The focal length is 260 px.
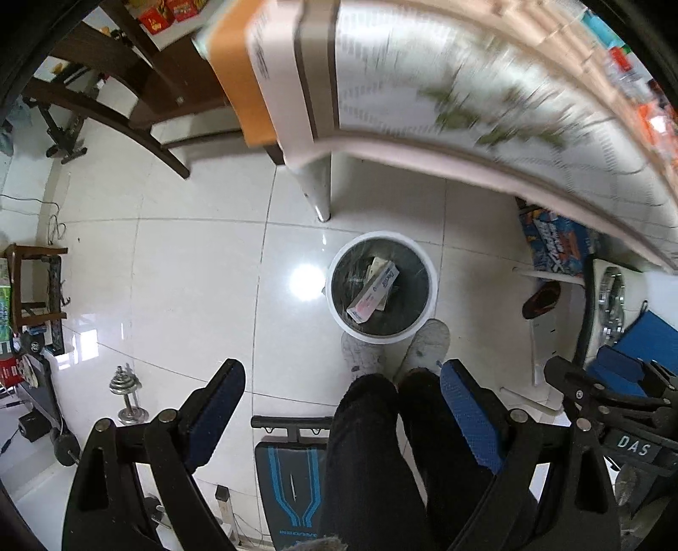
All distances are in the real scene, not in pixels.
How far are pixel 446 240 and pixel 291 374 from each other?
700 millimetres

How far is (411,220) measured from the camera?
82.2cm

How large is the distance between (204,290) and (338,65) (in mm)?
867

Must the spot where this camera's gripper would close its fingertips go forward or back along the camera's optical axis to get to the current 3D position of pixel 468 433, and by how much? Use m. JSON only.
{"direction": "back", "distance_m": 0.046}

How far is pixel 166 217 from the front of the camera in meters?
0.809

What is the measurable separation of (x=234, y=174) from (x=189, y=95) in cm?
42.6

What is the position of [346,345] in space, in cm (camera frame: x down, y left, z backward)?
(18.2, -2.0, -80.6)

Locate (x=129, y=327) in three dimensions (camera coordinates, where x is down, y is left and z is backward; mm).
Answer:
(170, 901, -824)

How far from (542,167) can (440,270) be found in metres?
0.685

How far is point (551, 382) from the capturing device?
0.116 m

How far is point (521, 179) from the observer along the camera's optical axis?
19.9 centimetres

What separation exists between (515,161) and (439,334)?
27.52 inches

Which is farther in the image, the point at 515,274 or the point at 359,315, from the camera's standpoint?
the point at 515,274

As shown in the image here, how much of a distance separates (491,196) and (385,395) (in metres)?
0.798

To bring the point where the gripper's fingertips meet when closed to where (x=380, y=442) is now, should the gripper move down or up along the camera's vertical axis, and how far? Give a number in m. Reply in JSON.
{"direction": "down", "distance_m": 0.261}

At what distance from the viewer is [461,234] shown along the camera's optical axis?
0.826m

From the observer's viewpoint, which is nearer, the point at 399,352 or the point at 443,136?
the point at 443,136

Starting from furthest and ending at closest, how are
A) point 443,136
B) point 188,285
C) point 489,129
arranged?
point 188,285 → point 443,136 → point 489,129

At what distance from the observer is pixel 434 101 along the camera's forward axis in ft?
0.444

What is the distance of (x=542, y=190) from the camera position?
0.655 feet

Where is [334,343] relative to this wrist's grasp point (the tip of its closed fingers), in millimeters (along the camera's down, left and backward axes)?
(149, 20, -707)

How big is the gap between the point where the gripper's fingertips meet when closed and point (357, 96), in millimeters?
170

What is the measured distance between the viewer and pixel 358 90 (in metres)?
0.139

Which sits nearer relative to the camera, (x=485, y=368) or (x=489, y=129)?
(x=489, y=129)

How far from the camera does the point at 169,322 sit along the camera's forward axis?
2.712ft

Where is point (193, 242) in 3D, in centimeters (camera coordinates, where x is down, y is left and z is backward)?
(-16.4, 52.7, -81.6)

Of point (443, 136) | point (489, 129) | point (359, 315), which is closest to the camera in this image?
point (489, 129)
